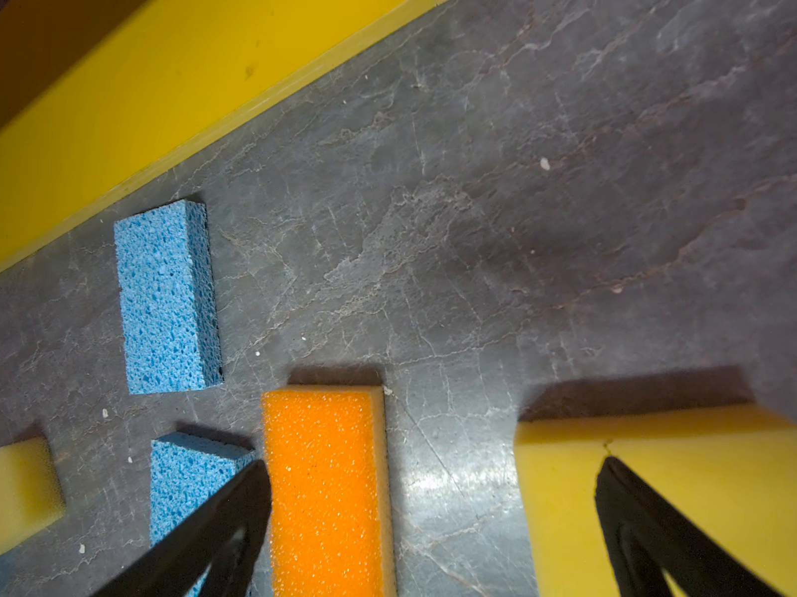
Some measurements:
Based on this wrist cam shot, is the orange sponge located at (326, 452) left of where the TCP is now? Reply YES or NO.
YES.
how far is the hand from the thick yellow sponge located at (31, 511) at the finger tips
[meters] No need to be exact.
Looks like 0.39 meters.
How far is the orange sponge located at (326, 452) from me, looking through this camera? [meters] No need to be exact.
The orange sponge located at (326, 452) sits about 0.18 meters away.
